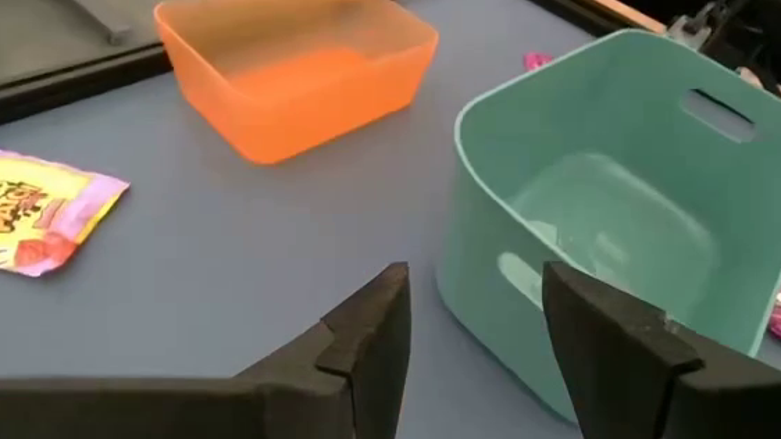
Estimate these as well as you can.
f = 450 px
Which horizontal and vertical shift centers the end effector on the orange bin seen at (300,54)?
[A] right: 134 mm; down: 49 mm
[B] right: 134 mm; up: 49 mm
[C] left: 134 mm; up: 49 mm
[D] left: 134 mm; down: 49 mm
[C]
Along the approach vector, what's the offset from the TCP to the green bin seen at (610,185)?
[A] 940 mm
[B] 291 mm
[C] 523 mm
[B]
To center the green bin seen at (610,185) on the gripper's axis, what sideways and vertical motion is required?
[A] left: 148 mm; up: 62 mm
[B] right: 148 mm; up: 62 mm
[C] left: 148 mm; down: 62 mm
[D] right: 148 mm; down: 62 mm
[D]
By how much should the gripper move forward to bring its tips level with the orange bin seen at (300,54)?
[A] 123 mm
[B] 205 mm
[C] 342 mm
[C]
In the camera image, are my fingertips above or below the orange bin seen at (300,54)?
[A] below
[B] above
[A]
